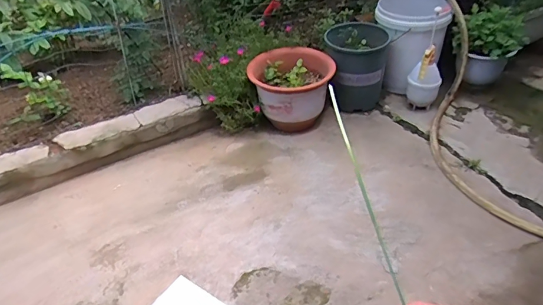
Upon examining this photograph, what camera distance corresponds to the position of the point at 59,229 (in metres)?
1.354

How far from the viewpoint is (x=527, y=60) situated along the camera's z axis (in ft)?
7.736

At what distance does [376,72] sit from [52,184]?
1.361m

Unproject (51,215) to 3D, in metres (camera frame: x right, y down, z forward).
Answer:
(-0.739, 0.213, 1.401)

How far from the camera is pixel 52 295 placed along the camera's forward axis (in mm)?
1186

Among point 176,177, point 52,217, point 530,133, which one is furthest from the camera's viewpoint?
point 530,133

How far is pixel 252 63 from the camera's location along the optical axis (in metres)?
1.684

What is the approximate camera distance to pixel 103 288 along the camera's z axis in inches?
47.49

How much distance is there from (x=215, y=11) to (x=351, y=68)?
60.4 centimetres

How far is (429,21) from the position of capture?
175.5cm

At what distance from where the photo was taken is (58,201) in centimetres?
146.0

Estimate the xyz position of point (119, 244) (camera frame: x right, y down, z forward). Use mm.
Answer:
(-482, 293, 1324)

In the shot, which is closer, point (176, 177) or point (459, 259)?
point (459, 259)

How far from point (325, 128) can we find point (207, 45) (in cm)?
61.2

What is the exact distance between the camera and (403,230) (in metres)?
1.353

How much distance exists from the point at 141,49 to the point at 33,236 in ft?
2.669

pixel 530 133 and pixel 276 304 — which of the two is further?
pixel 530 133

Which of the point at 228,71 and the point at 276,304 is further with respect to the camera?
the point at 228,71

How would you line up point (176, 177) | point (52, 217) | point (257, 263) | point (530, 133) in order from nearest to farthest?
point (257, 263) → point (52, 217) → point (176, 177) → point (530, 133)

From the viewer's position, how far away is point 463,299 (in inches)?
44.98

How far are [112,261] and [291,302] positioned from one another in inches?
22.02

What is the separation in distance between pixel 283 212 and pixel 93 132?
31.24 inches

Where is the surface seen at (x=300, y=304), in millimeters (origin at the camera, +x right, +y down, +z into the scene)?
(78, 416, 1139)
